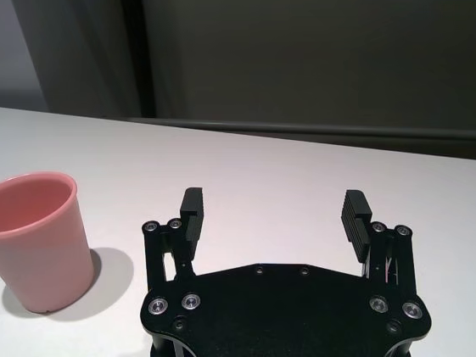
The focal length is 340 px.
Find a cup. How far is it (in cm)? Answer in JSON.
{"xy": [36, 238], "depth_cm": 20.4}
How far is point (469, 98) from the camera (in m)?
0.88
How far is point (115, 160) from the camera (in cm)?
42.3
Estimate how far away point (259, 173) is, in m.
0.40
